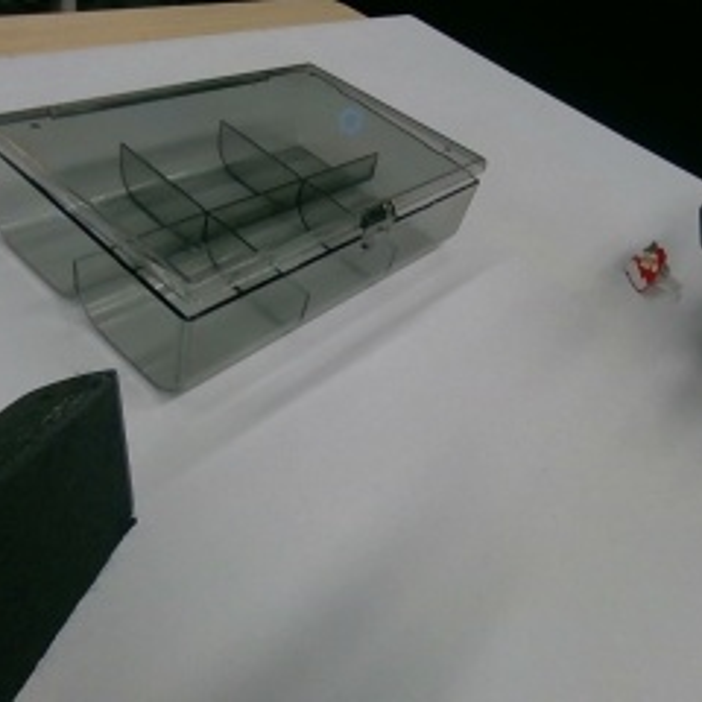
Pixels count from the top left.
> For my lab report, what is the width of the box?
203 millimeters
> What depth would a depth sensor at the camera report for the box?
320 millimeters
